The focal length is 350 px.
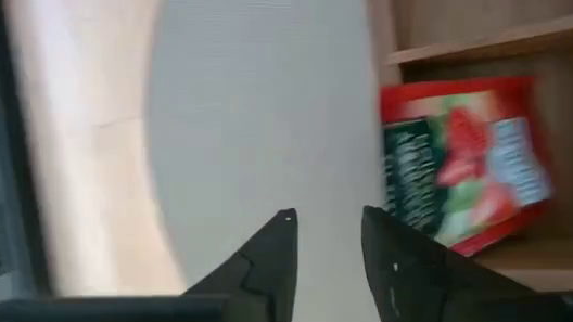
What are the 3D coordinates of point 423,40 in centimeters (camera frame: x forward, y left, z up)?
(15.2, -6.0, 5.3)

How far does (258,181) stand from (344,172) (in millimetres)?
48

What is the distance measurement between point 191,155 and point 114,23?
0.099 meters

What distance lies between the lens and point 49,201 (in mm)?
264

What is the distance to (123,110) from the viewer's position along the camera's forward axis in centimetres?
22.5

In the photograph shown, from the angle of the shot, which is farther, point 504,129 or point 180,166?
point 180,166

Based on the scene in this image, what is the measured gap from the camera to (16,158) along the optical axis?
10.14 inches

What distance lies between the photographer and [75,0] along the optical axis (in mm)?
232

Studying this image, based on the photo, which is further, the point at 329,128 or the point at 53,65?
the point at 53,65

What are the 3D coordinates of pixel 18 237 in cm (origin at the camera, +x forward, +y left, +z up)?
(25.9, 19.5, -5.6)

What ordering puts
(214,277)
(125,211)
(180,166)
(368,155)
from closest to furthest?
(214,277) < (368,155) < (180,166) < (125,211)

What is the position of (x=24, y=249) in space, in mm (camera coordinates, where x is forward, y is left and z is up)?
(260, 192, -65)

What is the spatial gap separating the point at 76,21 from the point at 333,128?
0.623 feet

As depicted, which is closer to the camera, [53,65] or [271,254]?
[271,254]

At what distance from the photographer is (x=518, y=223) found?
0.125 metres

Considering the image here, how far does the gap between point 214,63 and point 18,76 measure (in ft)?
0.565

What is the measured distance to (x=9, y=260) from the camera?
0.262 metres

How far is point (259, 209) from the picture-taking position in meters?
0.194

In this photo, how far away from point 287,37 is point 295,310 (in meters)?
0.145

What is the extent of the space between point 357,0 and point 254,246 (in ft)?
0.433

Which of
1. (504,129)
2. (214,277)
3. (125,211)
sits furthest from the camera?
(125,211)

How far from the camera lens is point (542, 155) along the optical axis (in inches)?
5.22

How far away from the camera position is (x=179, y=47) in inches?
7.99
